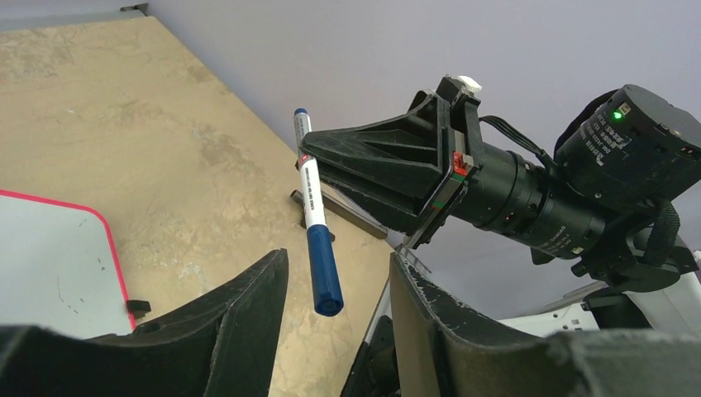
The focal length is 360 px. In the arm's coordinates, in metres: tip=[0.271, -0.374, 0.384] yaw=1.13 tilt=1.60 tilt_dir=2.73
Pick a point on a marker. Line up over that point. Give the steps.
Marker: at (325, 273)
Where the gripper would land: (326, 268)
Error right in the image ~ 0.000 m
Error up in the image ~ -0.002 m
Image right, in the arm's axes = (cos(yaw), sin(yaw)) = (cos(1.13), sin(1.13)) = (0.427, 0.904)
Image up, in the arm's axes = (-sin(yaw), cos(yaw)) = (-0.904, 0.427)
Move = error right * image right + error up * image up = 0.000 * (0.427, 0.904) + (-0.002) * (-0.904, 0.427) = (0.002, -0.001) m
New position = tip + move = (0.271, -0.374) + (0.002, -0.001) = (0.273, -0.375) m
Distance to move = sqrt(0.002**2 + (-0.001)**2) = 0.002 m
Lined up to begin with (within 0.02 m)? 0.002 < 0.02, so yes
